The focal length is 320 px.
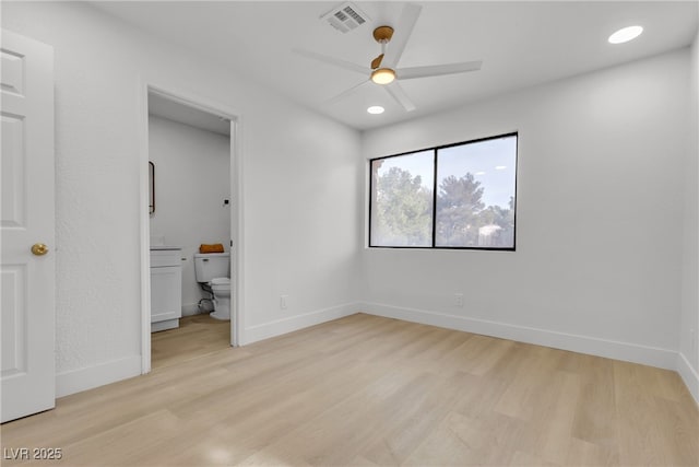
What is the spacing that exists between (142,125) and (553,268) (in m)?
3.57

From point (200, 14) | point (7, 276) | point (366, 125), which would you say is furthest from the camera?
point (366, 125)

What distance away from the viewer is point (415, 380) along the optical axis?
2254mm

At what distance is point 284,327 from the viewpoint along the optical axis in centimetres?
333

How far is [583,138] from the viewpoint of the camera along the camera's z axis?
9.21 feet

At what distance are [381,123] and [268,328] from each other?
9.08 feet

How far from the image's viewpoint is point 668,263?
8.08ft

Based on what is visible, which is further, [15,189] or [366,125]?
[366,125]

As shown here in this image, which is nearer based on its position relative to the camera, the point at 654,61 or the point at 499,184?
the point at 654,61

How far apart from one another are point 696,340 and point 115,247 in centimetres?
384

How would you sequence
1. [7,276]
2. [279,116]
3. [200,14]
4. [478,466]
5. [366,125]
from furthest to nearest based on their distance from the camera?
[366,125] > [279,116] > [200,14] > [7,276] > [478,466]

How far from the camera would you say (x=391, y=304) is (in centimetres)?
407

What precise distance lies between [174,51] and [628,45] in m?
3.40

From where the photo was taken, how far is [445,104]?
349cm

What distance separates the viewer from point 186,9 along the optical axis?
6.88ft

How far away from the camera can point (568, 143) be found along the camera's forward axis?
9.45 ft

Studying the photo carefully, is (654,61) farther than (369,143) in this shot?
No

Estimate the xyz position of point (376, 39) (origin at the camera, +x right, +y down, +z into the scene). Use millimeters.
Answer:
(187, -1351, 2254)

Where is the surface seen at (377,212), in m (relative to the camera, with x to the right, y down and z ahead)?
(0.38, -0.28, 4.39)

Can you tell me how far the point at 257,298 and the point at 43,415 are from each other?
5.20 feet

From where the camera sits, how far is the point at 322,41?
238 cm

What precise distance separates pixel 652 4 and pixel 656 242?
1646mm

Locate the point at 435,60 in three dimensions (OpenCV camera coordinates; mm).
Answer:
(696, -1400, 2617)
